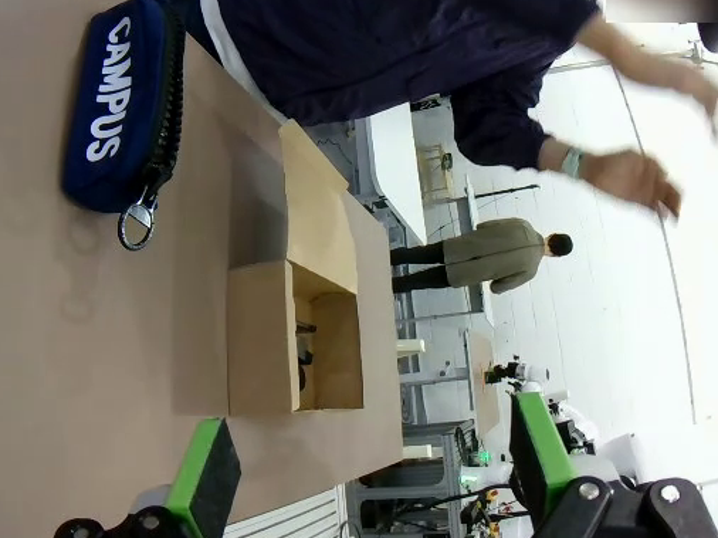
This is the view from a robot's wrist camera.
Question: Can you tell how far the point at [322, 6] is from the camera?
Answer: Looks like 707 mm.

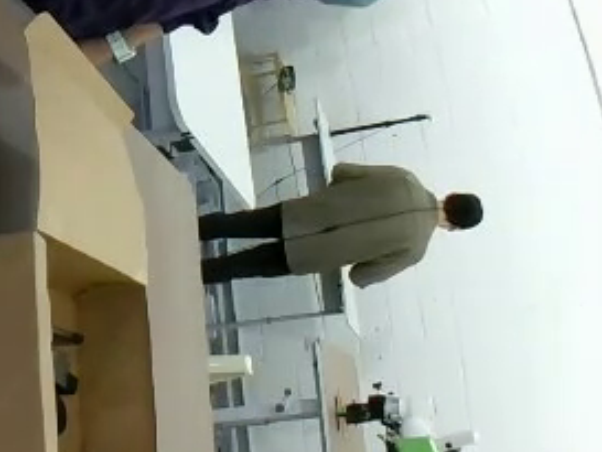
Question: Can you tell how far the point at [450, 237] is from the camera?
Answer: Looks like 4512 mm.

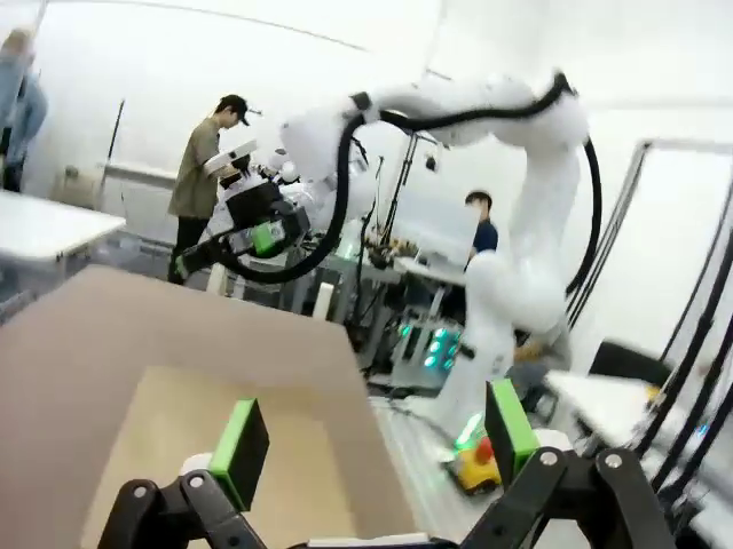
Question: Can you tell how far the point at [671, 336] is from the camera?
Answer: Looks like 1951 mm.

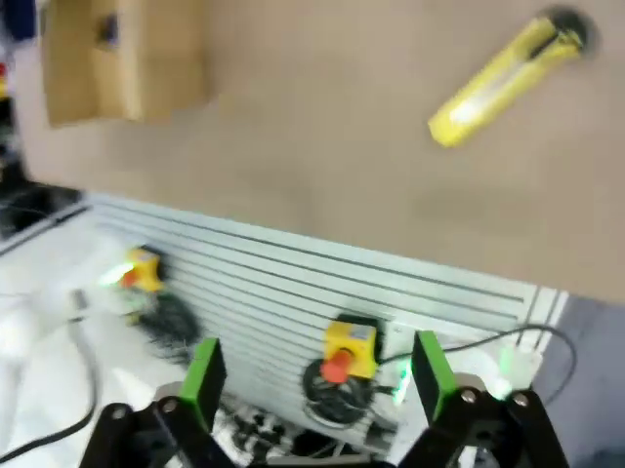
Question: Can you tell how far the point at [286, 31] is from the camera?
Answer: Looks like 265 mm.

